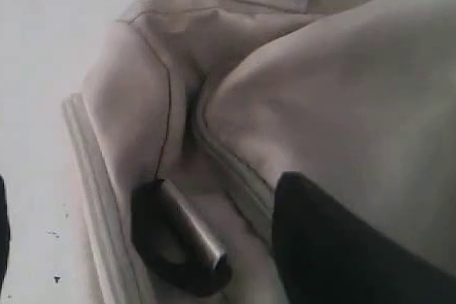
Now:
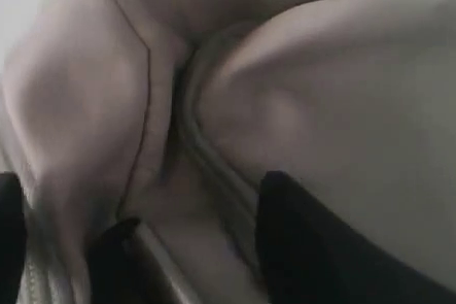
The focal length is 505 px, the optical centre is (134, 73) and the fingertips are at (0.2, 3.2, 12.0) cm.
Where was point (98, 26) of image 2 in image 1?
[137, 56]
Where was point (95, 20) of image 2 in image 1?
[134, 52]
